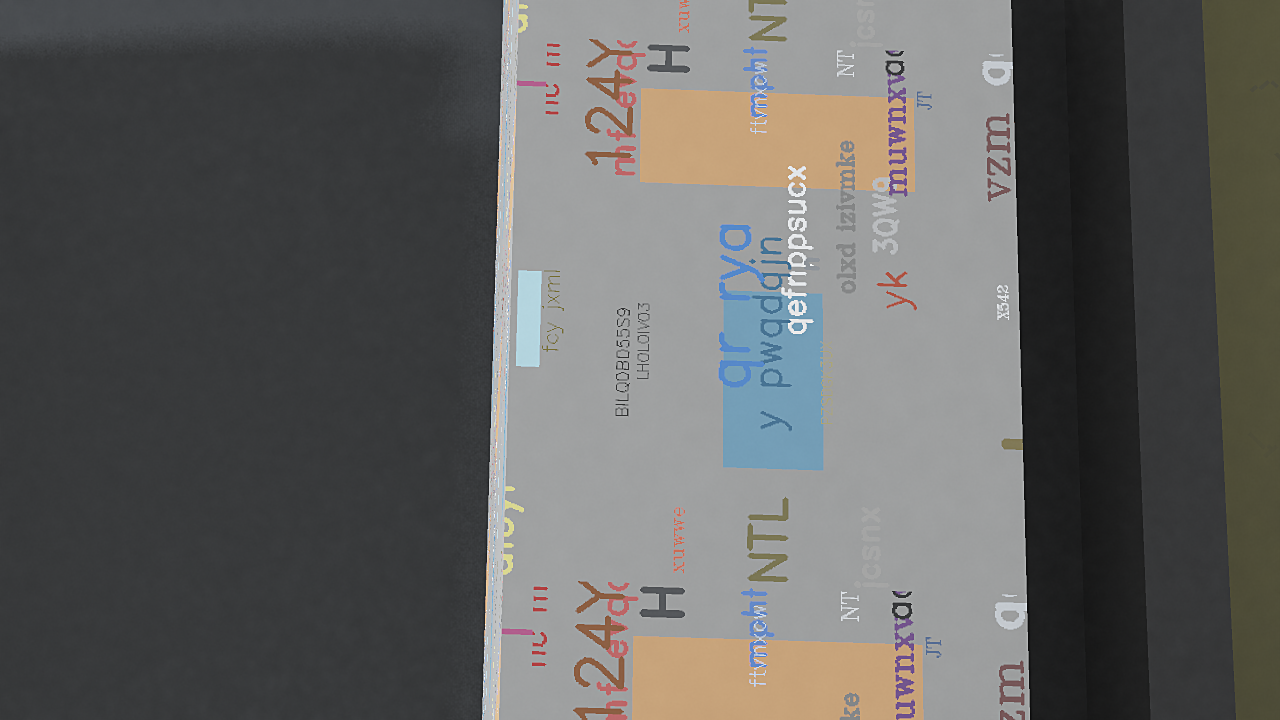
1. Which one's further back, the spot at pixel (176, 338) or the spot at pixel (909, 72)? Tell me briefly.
The spot at pixel (176, 338) is further.
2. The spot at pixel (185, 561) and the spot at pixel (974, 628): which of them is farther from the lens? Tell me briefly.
The spot at pixel (185, 561) sits farther back.
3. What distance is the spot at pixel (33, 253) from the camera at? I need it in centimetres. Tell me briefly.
Approximately 68.2 centimetres.
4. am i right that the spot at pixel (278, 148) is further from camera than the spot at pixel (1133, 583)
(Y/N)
Y
